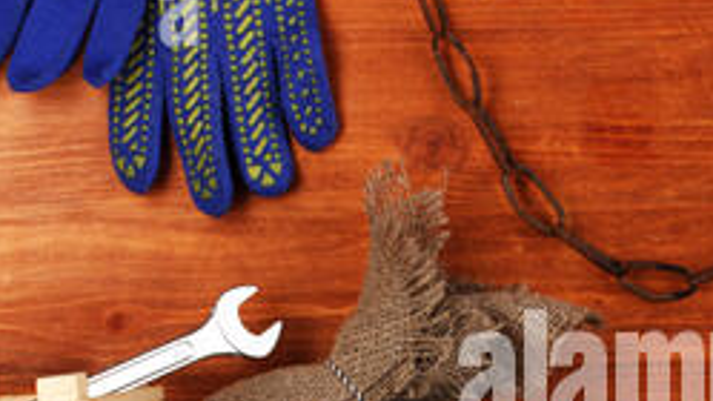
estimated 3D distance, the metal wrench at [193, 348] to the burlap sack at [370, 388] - 92 mm
